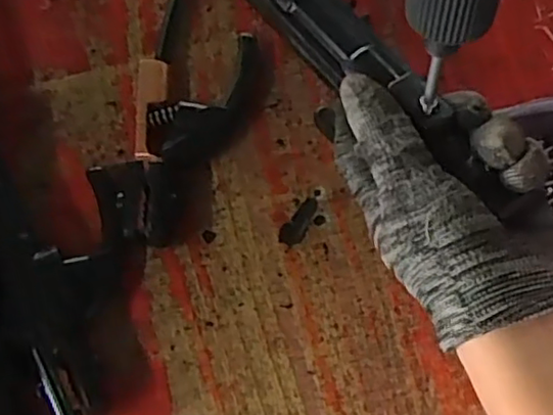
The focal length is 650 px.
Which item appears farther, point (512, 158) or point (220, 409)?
point (220, 409)

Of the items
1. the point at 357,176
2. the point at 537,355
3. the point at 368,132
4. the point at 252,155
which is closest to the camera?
the point at 537,355

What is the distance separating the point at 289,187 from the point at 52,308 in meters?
0.139

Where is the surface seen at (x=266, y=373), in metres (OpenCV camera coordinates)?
(-0.005, 0.088, 0.340)

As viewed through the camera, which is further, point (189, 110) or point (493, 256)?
point (189, 110)

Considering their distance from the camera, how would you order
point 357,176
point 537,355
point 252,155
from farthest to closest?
point 252,155, point 357,176, point 537,355

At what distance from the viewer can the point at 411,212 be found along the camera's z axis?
0.245 metres

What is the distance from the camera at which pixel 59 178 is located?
379 mm

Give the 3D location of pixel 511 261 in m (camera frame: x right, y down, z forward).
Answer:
(0.088, 0.020, 0.235)

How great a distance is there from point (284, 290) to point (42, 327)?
12.5cm

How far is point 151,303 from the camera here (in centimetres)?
35.5

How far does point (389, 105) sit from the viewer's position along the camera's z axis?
0.856 ft

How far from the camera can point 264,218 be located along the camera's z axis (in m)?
0.363

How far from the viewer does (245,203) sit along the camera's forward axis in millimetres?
366

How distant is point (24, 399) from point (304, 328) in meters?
0.143

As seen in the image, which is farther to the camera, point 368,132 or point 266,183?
point 266,183

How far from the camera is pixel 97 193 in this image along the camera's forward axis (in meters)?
0.368

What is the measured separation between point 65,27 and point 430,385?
0.295 metres

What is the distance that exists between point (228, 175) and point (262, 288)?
0.067 metres

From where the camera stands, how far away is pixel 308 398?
1.097 feet

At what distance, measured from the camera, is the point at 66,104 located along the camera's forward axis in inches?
15.43

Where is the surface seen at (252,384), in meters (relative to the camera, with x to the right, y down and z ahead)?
(-0.012, 0.093, 0.339)

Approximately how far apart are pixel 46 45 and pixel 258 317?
20.5 centimetres
